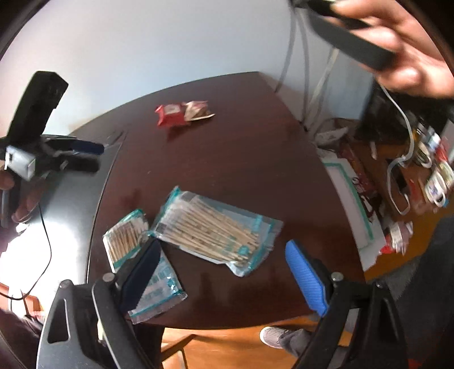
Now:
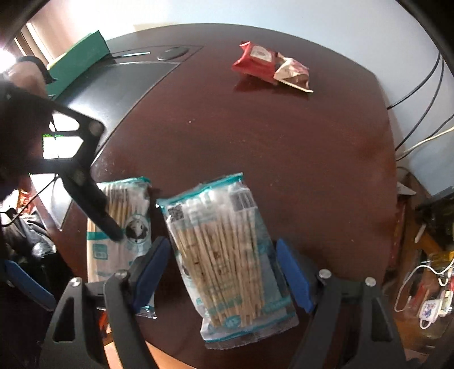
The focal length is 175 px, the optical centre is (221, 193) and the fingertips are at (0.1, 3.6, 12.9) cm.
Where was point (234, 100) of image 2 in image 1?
[169, 148]
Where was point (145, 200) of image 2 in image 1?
[145, 223]
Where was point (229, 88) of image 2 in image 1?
[163, 142]
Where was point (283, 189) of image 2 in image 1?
[222, 183]
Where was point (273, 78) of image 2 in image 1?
[186, 121]
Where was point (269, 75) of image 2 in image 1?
[182, 120]
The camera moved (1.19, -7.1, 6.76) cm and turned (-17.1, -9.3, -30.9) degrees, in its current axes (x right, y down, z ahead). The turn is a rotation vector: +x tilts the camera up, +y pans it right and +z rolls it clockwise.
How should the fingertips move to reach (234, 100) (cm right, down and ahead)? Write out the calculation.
Match in image 1: (169, 148)
Lens distortion: too large to triangulate
Depth by eye: about 17.8 cm
Right of the camera: about 1.4 cm
Down from the camera: about -10.5 cm
From the fingertips = (right, down, depth) - fingertips = (1.4, -10.5, 17.8) - (0.1, 3.6, 12.9) = (1.3, -14.1, 4.9) cm
Would closing now pinch that exact spot? no
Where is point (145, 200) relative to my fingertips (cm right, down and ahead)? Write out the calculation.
Match in image 1: (145, 223)
Lens distortion: small
With the camera's turn undone = (145, 223) rotated by (17.1, 9.3, 30.9) degrees = (184, 138)
Disparity in y = 138 - 200 = -62 px
Pixels from centre = 138 - 193 = -55 px
Depth = (focal length * move down - pixels from centre * move ahead) / disparity = (175 * (-7.1) - (-55) * 6.76) / (-62) = (-1242.5 - (-371.8)) / (-62) = -870.7 / (-62) = 14.0 cm
Right of the camera: about -6.6 cm
Down from the camera: about 0.6 cm
From the fingertips = (right, down, depth) - fingertips = (-6.6, 0.6, 14.0) - (0.1, 3.6, 12.9) = (-6.7, -3.0, 1.1) cm
Would closing now pinch that exact spot? no
